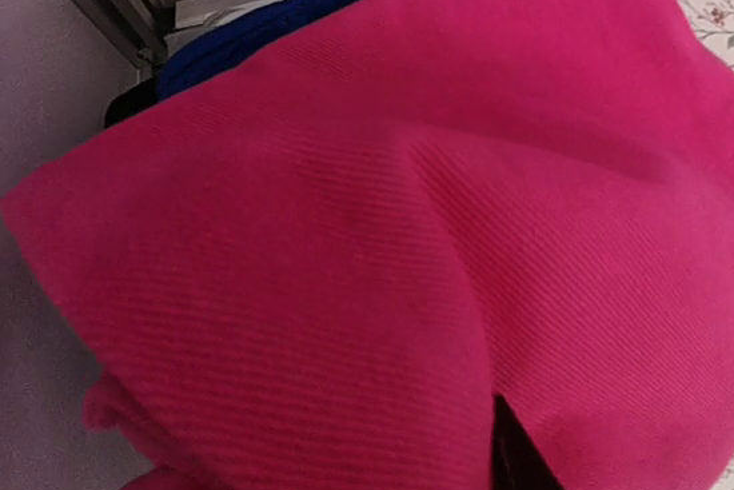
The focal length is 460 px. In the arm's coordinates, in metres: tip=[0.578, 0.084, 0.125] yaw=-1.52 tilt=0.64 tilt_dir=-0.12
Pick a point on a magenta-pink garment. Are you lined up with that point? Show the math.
Magenta-pink garment: pixel (441, 243)
Going straight down, the gripper lands at: (424, 412)
Gap right in the picture ≈ 0.001 m
Gap up in the picture ≈ 0.038 m
Picture right, in the arm's axes = (cos(yaw), sin(yaw)) = (cos(-1.52), sin(-1.52)) = (0.051, -0.999)
Picture up, in the arm's axes = (-sin(yaw), cos(yaw)) = (0.999, 0.051)
Move = gap right × picture right + gap up × picture up = 0.001 × (0.051, -0.999) + 0.038 × (0.999, 0.051) = (0.038, 0.001) m
Target = tip + move = (0.578, 0.084) + (0.038, 0.001) = (0.616, 0.085) m
Length of the move = √(0.038² + 0.001²) = 0.038 m
Lined up (within 0.02 m)? 0.038 ≥ 0.02, so no
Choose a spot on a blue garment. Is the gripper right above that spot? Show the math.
Blue garment: pixel (255, 34)
Going straight down, the gripper lands at: (424, 412)
Gap right in the picture ≈ -0.057 m
Gap up in the picture ≈ 0.116 m
Picture right, in the arm's axes = (cos(yaw), sin(yaw)) = (cos(-1.52), sin(-1.52)) = (0.051, -0.999)
Picture up, in the arm's axes = (-sin(yaw), cos(yaw)) = (0.999, 0.051)
Move = gap right × picture right + gap up × picture up = -0.057 × (0.051, -0.999) + 0.116 × (0.999, 0.051) = (0.113, 0.063) m
Target = tip + move = (0.578, 0.084) + (0.113, 0.063) = (0.691, 0.147) m
Length of the move = √(0.113² + 0.063²) = 0.129 m
Lined up (within 0.02 m)? 0.129 ≥ 0.02, so no
